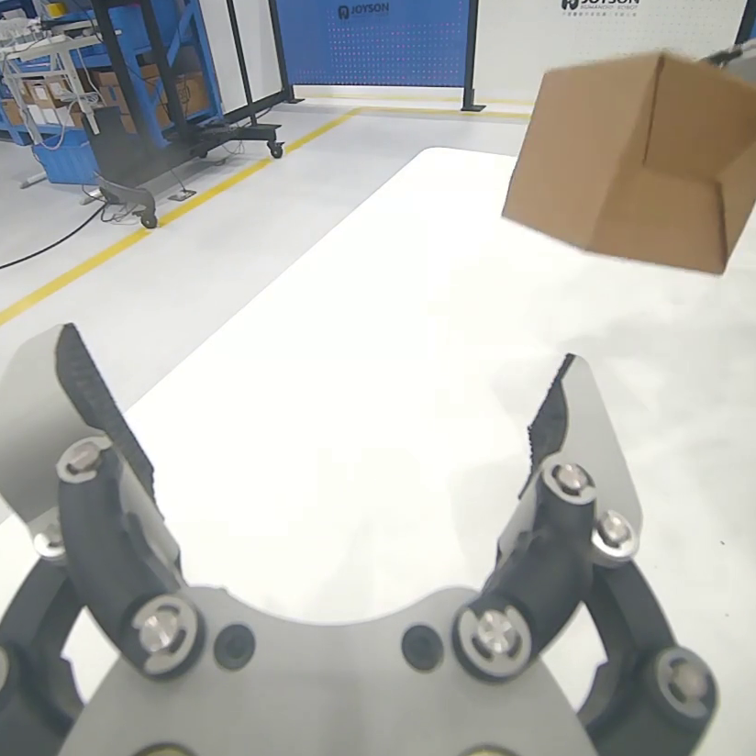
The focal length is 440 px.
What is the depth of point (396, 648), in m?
0.057
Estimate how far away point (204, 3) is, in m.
2.707
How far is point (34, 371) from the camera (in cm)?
8.8
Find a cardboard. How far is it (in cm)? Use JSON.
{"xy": [644, 157], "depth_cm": 17.6}
